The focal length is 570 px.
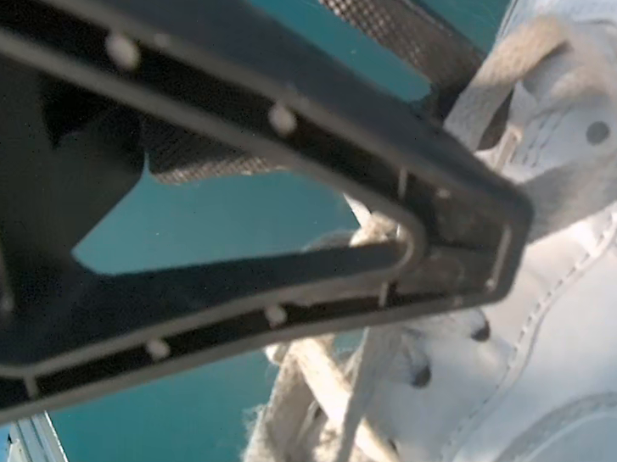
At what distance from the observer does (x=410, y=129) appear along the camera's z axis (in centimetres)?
7.1

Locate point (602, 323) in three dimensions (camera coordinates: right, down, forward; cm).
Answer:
(5.3, 1.5, 9.3)

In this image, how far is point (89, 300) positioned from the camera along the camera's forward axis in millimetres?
79

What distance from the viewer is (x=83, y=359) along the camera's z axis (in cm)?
7.6

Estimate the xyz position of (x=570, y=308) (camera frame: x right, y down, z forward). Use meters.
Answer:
(0.047, 0.013, 0.093)

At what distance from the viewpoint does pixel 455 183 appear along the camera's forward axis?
71 mm

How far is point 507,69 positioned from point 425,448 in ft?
0.20

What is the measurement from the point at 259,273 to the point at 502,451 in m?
0.05

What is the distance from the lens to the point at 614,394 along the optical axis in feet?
0.31

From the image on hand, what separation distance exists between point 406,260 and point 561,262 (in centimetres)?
3.4

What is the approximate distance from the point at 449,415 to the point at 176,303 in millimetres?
47

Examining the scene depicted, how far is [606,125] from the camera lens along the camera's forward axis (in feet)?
0.30

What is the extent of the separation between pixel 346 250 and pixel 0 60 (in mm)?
43

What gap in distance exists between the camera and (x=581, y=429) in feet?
0.31

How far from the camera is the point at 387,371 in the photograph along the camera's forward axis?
96 millimetres

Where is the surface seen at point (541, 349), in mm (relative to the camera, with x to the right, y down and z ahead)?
(41, 19, 93)

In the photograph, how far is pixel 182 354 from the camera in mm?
82
